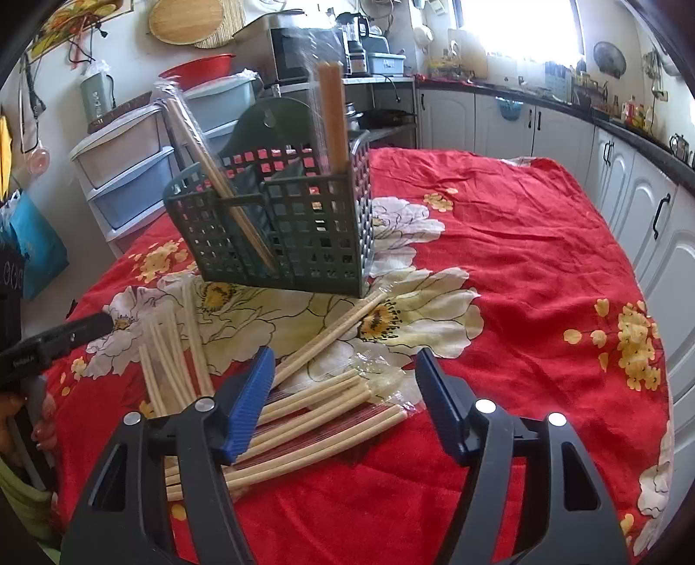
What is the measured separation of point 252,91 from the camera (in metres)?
0.771

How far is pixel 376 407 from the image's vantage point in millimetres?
147

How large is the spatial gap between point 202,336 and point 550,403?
0.892ft

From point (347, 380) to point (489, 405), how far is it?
10.8 centimetres

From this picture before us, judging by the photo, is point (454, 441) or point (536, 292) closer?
point (454, 441)

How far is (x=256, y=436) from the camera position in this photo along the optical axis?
137mm

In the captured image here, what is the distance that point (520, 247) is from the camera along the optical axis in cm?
22.5

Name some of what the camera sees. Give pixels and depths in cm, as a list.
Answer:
- dark lattice holder (282, 230): 18.9 cm

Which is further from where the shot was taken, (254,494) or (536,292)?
(536,292)

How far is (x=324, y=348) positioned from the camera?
180 millimetres

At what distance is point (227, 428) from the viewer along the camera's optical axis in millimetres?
66

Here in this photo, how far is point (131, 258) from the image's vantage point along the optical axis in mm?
331

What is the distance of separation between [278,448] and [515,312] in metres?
0.187

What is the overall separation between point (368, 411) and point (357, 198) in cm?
13.4

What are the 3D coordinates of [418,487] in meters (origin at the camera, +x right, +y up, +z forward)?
(0.039, -0.106, 0.108)

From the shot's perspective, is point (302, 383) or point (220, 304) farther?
point (220, 304)

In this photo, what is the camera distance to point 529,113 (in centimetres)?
105.5

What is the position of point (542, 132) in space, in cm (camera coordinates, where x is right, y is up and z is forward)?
(120.0, 93.1, 107.6)
